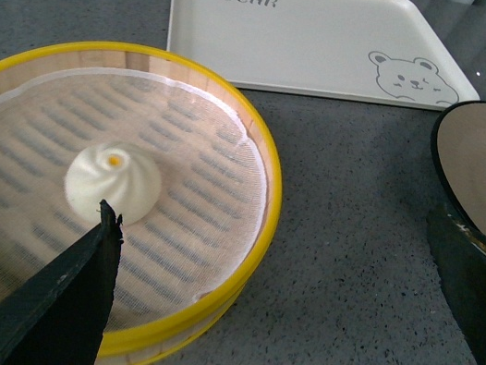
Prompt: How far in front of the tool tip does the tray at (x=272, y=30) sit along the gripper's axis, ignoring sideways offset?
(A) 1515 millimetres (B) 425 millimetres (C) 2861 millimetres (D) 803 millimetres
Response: (B) 425 millimetres

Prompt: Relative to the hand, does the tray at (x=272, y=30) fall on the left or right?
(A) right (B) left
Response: (A) right

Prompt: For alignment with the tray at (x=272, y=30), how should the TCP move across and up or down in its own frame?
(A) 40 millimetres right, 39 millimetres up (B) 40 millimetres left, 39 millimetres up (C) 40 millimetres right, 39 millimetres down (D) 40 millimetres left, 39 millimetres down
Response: (C) 40 millimetres right, 39 millimetres down

